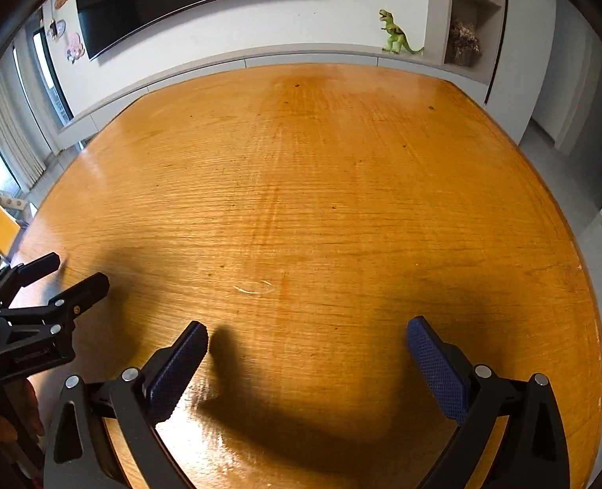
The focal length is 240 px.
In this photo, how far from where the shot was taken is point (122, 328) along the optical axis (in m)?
0.113

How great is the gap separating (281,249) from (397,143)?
156mm

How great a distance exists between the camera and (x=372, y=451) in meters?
0.074

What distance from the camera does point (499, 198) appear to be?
159 mm

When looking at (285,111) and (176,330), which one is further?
(285,111)

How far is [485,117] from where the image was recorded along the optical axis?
266 millimetres

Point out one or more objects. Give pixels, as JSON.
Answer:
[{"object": "dinosaur", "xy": [396, 32]}]

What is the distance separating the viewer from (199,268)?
0.135 meters

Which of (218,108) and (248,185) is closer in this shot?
(248,185)

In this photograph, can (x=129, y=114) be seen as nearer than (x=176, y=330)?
No

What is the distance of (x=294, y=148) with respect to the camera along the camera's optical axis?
202 mm

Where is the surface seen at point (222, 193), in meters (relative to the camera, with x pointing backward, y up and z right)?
(-0.173, 0.038, -0.059)

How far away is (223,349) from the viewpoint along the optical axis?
0.108m

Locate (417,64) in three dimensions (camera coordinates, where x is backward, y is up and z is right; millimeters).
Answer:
(-831, 881, 552)

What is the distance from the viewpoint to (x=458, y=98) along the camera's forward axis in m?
0.304

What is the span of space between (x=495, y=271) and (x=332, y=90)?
0.304 m

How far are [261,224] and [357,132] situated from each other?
5.56 inches

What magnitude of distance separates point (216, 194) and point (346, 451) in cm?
18.0
